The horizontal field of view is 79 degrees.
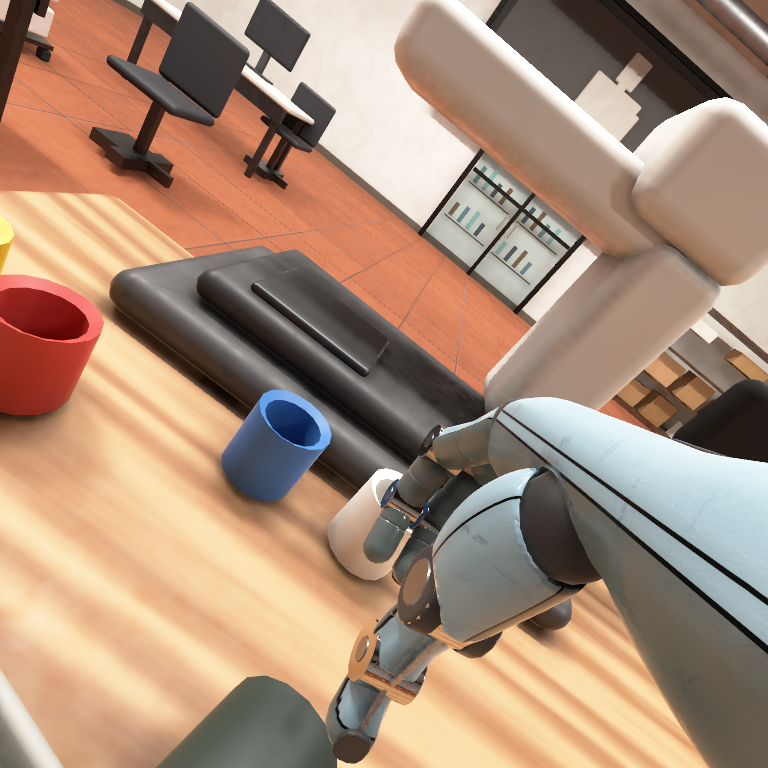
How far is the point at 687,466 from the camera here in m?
0.07

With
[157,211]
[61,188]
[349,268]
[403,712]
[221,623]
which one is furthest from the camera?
[349,268]

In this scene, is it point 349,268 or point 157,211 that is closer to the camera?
point 157,211

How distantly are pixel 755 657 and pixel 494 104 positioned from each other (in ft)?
1.93

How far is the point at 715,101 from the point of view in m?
0.48

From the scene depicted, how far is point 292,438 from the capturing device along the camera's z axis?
0.45m

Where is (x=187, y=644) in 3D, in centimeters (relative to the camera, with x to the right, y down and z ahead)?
(-12.2, 16.2, 29.0)

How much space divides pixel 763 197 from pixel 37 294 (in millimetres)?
680

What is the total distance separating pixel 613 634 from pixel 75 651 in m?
0.64

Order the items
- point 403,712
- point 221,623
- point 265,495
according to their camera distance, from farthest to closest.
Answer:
point 265,495, point 403,712, point 221,623

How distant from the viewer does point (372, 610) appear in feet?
1.32

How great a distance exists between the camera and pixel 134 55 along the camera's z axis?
4.21m

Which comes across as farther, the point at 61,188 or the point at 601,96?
the point at 601,96

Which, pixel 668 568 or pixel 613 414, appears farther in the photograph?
pixel 613 414

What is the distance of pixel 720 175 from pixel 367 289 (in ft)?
12.19

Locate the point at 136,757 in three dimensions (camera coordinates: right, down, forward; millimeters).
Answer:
(-125, 189, 236)

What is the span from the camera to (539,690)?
0.46 meters

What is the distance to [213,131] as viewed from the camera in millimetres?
4967

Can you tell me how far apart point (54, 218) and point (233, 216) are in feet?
10.10

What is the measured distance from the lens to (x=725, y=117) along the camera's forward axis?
0.47m

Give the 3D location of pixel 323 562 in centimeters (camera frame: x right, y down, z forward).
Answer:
(-5.3, 15.6, 40.8)

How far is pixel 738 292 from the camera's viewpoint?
900.9 centimetres

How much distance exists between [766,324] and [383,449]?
11.46m
